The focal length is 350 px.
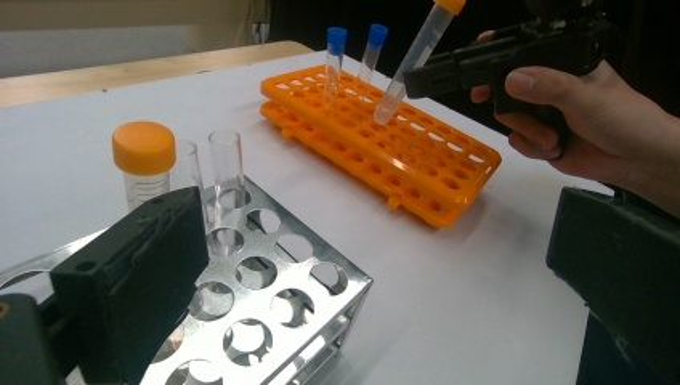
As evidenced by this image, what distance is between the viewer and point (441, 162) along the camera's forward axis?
0.328m

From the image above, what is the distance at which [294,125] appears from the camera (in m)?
0.366

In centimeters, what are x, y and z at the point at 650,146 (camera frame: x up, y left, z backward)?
(3.4, -22.7, -25.3)

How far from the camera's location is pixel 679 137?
9.81 inches

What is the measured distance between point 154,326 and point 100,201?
9.54 inches

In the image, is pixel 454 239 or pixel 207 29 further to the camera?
pixel 207 29

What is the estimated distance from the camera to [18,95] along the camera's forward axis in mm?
369

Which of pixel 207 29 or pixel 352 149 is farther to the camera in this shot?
pixel 207 29

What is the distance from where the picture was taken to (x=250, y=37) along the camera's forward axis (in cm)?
179.1

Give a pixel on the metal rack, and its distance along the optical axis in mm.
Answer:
(265, 295), 150 mm

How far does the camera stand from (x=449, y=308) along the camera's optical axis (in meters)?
0.259

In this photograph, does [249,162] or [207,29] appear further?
[207,29]

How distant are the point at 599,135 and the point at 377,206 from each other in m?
0.181

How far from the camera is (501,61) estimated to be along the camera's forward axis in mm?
243

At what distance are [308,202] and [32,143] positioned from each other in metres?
0.238

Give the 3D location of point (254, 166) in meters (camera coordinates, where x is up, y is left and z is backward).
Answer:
(0.026, 0.082, -0.336)

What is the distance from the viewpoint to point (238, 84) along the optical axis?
1.504ft

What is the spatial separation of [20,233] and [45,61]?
187.6 cm
